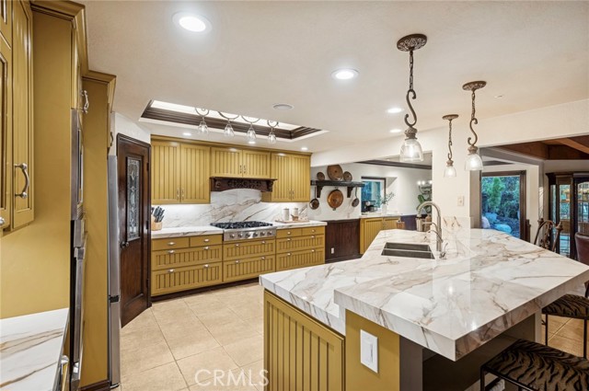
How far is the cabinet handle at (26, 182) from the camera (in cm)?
99.0
